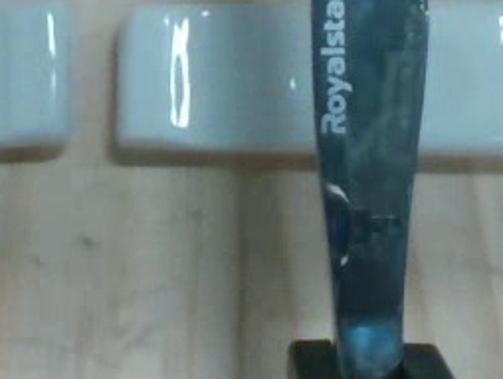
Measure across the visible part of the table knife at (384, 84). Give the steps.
Real size: about 1.5 cm
Endpoints: (313, 84), (424, 84)
Apparent size = 424 - 313 = 111 px
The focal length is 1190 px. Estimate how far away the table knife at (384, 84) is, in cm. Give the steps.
Distance from the camera = focal length * real size / apparent size = 1190 * 1.5 / 111 = 16.1 cm
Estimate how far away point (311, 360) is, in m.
0.176
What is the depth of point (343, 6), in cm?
16.7
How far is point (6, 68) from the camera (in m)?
0.270
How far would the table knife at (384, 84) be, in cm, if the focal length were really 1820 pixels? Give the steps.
Distance from the camera = focal length * real size / apparent size = 1820 * 1.5 / 111 = 24.6 cm
